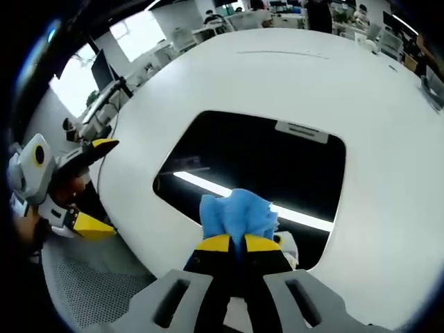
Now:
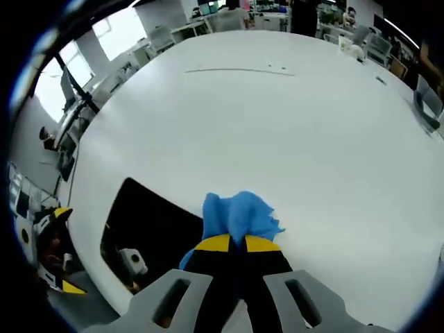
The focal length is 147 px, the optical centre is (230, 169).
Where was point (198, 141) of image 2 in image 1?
[272, 86]
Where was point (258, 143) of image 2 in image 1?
[318, 89]
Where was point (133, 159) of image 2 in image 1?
[206, 101]
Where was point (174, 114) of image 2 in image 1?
[241, 74]
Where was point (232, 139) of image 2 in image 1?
[299, 86]
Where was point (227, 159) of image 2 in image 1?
[300, 95]
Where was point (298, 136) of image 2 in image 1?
[341, 88]
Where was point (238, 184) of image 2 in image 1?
[313, 107]
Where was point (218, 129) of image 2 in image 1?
[285, 81]
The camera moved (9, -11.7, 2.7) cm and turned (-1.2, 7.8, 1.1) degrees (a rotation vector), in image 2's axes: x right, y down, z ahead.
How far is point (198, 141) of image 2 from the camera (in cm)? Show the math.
Match in image 1: (272, 86)
Lens distortion: too large to triangulate
Depth by eye ≈ 20.8 cm
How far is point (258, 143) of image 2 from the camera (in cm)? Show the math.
Match in image 1: (318, 89)
Lens distortion: too large to triangulate
Depth by eye ≈ 18.9 cm
